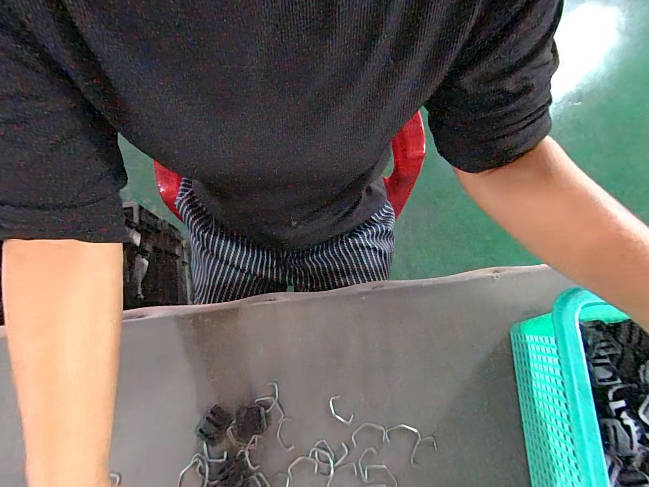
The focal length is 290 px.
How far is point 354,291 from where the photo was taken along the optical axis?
1.228 feet

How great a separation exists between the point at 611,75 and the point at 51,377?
1.826ft

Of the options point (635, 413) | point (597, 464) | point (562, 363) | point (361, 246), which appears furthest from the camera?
point (361, 246)

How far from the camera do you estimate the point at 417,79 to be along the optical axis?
12.20 inches

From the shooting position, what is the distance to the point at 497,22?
0.23 m

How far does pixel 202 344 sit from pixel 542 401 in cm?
37.3

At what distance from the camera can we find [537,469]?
0.29 m

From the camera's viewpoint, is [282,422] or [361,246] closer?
[282,422]

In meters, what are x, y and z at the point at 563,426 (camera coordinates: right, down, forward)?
(0.210, 0.160, 0.251)

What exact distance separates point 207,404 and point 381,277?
31.6cm

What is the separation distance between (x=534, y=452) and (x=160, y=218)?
64.6 centimetres

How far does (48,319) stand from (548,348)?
0.43 meters

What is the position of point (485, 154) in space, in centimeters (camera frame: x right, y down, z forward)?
(14.6, -8.1, 25.9)

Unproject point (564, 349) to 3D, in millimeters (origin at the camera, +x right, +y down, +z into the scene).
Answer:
(204, 90, 244)

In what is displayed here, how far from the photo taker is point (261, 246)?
0.48 metres

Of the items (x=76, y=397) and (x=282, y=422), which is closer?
(x=76, y=397)

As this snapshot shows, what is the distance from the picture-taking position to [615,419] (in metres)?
0.27

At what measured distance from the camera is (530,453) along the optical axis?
0.993 feet

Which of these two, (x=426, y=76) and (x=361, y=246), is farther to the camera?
(x=361, y=246)

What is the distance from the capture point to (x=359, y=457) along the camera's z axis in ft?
1.05

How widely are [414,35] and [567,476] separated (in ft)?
1.43

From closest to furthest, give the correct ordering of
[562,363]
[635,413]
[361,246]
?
1. [562,363]
2. [635,413]
3. [361,246]

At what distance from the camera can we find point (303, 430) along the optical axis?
32.7cm
